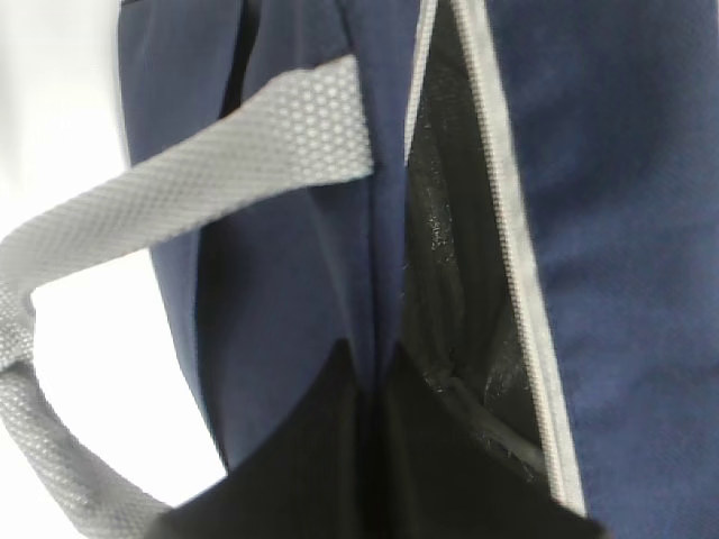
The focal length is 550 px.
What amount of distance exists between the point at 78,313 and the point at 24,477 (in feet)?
0.29

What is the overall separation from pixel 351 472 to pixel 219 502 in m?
0.02

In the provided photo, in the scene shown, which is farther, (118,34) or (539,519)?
(118,34)

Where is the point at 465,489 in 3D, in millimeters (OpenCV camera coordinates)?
(13, 28, 67)

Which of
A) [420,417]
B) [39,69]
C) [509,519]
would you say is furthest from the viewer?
[39,69]

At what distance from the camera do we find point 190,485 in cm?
31.4

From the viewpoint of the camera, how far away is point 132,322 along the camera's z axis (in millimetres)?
291

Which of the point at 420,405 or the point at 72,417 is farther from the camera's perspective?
the point at 72,417

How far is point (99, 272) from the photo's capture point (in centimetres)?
28.5

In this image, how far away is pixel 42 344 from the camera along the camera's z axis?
0.28 meters

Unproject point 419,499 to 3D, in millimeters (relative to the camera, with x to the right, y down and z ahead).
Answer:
(7, 28, 64)

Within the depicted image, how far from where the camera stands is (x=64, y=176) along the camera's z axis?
0.891ft

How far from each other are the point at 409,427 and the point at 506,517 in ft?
0.08

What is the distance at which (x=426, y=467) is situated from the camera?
0.235ft

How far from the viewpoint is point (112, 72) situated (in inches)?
10.70

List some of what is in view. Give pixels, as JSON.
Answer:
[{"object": "grey handle", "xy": [170, 202]}]

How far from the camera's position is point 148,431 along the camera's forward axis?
30.2cm

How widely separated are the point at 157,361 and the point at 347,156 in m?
0.23
